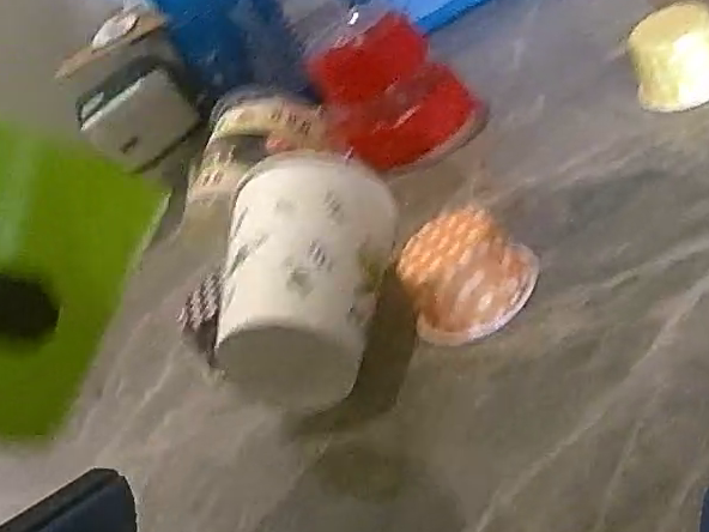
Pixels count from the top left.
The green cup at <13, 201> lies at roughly 8.0 inches from the camera.
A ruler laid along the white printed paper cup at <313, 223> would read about 3.9 inches.
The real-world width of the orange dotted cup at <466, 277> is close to 1.9 inches.
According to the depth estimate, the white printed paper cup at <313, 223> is 13.1 inches from the camera.
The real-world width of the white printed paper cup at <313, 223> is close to 2.3 inches.
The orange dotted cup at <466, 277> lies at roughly 12.4 inches from the camera.
